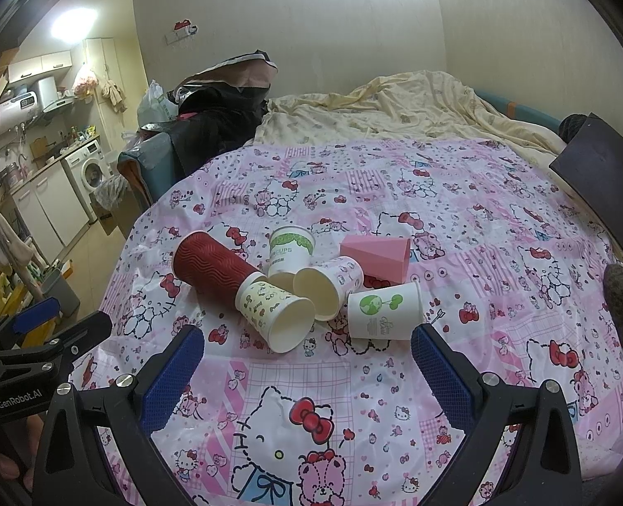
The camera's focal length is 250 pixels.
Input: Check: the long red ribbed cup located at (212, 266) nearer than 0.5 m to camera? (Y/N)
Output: Y
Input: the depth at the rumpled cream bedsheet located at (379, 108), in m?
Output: 1.186 m
